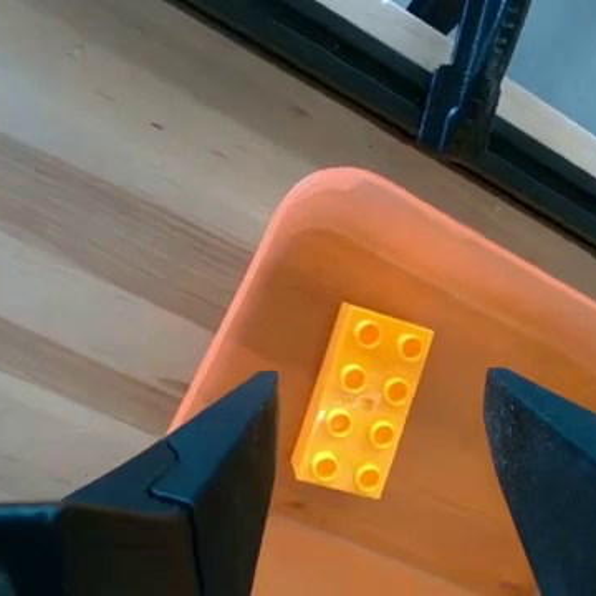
The breadth of the yellow brick is about 3.4 centimeters.
Taking its longest dimension, the yellow brick measures about 6.3 centimeters.
The estimated distance from the yellow brick located at column 379, row 346 to the orange bin located at column 361, row 247 is 4.1 centimeters.
The yellow brick sits 18.7 centimeters from the camera.
